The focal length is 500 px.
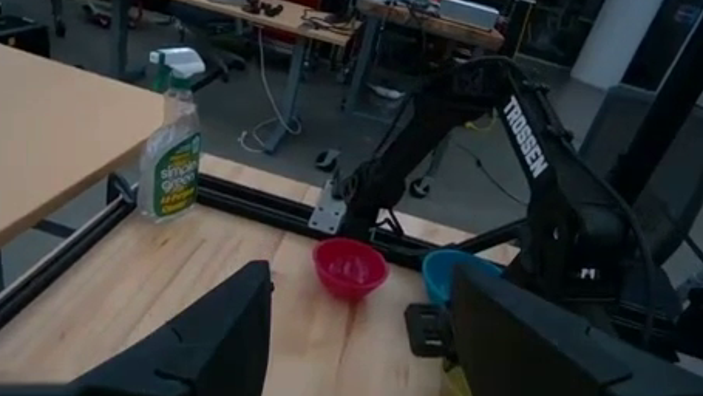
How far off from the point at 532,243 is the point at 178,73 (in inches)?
20.70

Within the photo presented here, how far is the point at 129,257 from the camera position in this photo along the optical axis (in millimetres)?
709

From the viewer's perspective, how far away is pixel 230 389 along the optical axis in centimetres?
6.9

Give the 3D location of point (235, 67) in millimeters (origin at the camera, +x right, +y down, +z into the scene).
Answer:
(-1017, -1138, 4322)

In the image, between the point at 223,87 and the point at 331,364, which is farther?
the point at 223,87

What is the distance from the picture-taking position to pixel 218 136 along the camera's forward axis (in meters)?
3.108

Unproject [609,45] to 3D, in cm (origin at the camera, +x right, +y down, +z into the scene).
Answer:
(269.6, -159.6, 536.3)

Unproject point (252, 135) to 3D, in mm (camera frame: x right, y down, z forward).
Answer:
(-652, -409, 3252)

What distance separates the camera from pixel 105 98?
3.454 feet

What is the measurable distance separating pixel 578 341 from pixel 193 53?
0.736 m

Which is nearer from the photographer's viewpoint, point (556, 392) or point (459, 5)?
point (556, 392)

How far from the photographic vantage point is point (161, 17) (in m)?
4.647

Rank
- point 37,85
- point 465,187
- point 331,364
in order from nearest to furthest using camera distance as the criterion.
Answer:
point 331,364 < point 37,85 < point 465,187

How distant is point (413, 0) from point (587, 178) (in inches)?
99.66

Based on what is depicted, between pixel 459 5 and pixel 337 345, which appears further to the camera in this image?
pixel 459 5

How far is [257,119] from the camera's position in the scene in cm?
349.9

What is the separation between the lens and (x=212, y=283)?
713 millimetres

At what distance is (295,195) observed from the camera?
3.215ft

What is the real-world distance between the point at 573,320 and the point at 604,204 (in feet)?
1.322

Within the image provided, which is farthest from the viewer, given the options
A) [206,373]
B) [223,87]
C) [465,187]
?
[223,87]

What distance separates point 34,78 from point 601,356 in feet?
4.112

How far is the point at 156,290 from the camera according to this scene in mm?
671

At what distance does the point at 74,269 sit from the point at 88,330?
0.116 metres
